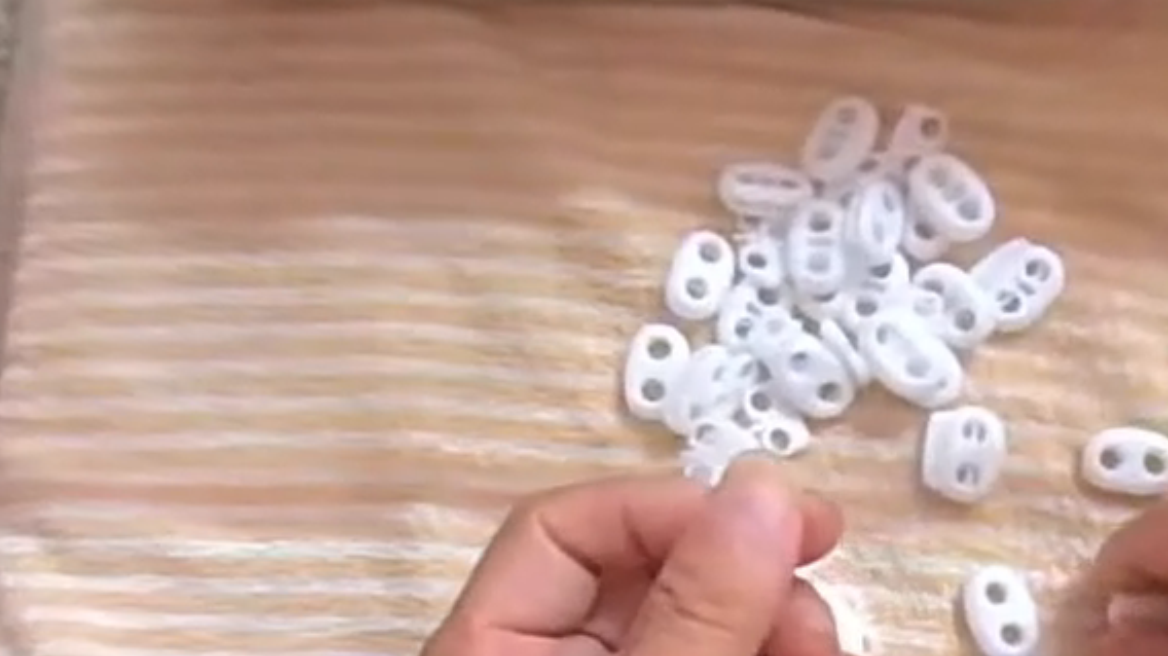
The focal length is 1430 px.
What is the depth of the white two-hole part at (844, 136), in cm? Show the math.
Opposite edges: (863, 98), (817, 183)
Real span ≈ 2.3 cm
Span in the image = √((863 − 817)² + (183 − 98)²) = 97 px
Depth = focal length × real span / span in the image = 1430 × 2.3 / 97 = 33.9 cm
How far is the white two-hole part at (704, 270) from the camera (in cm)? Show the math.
Opposite edges: (701, 229), (700, 322)
Real span ≈ 2.2 cm
Span in the image = √((701 − 700)² + (322 − 229)²) = 93 px
Depth = focal length × real span / span in the image = 1430 × 2.2 / 93 = 33.8 cm
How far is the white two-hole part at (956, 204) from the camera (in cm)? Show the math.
Opposite edges: (949, 152), (949, 245)
Real span ≈ 2.2 cm
Span in the image = 245 − 152 = 93 px
Depth = focal length × real span / span in the image = 1430 × 2.2 / 93 = 33.8 cm
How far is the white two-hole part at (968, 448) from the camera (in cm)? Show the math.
Opposite edges: (962, 404), (962, 505)
Real span ≈ 2.4 cm
Span in the image = 505 − 404 = 101 px
Depth = focal length × real span / span in the image = 1430 × 2.4 / 101 = 34.0 cm
